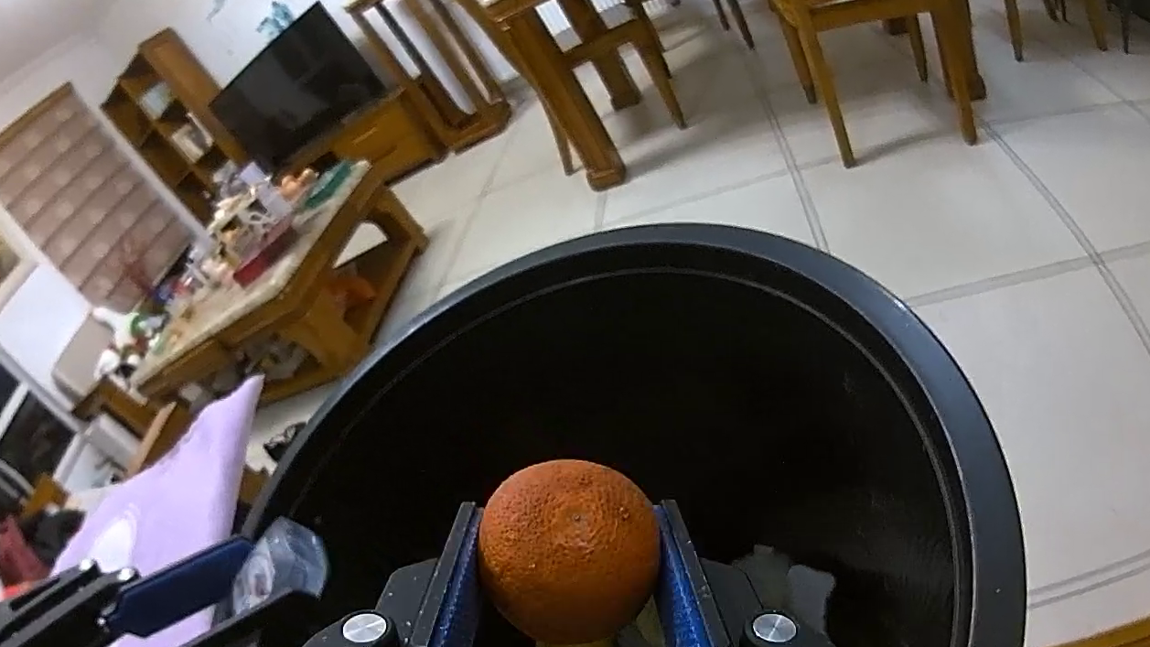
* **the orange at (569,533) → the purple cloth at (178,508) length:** 30.9 cm.
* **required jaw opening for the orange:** 3.3 cm.
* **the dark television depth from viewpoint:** 274.2 cm.
